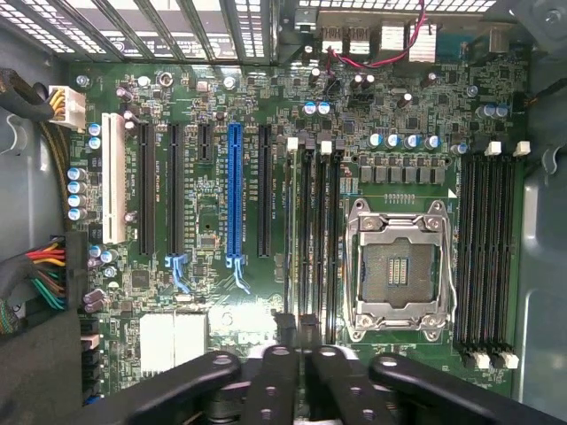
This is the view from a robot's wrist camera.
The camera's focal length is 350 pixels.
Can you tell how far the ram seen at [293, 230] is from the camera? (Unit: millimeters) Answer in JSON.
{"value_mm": 245}
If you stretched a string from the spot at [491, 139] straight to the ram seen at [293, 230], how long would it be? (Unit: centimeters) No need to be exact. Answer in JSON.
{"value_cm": 15}
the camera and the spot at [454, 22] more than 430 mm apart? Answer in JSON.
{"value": false}
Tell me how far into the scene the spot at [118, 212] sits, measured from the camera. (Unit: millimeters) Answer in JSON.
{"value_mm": 231}
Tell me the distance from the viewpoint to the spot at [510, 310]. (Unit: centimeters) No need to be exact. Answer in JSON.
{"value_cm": 25}
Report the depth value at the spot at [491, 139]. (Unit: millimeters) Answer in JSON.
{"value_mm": 244}
